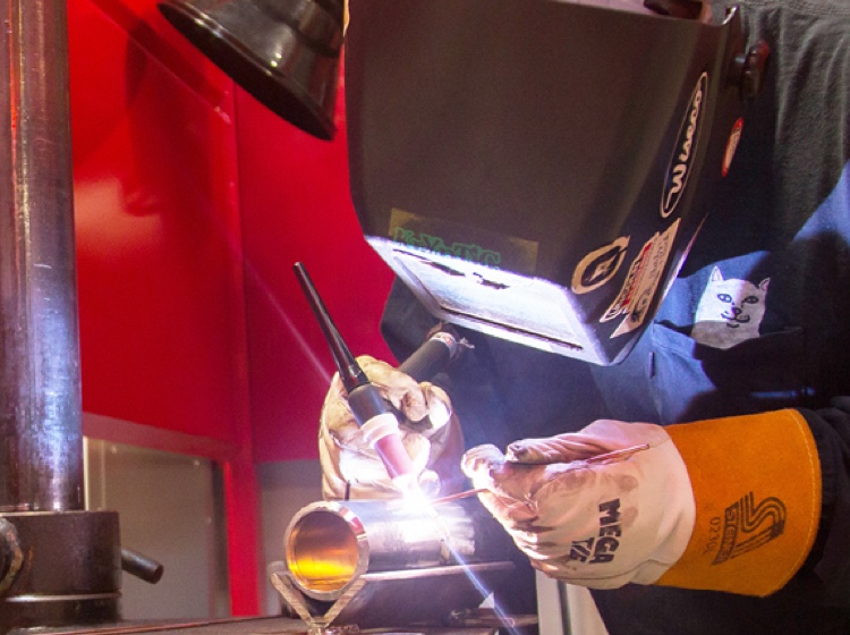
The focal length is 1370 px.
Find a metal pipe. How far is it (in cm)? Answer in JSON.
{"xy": [385, 540], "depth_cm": 103.4}
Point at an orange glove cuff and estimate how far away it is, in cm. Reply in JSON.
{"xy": [749, 502], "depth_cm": 113.0}
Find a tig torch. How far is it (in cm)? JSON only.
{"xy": [371, 396], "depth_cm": 114.7}
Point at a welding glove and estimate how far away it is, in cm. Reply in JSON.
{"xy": [660, 502], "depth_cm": 111.0}
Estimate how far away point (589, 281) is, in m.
1.018
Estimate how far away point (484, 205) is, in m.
1.024
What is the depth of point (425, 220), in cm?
104.2
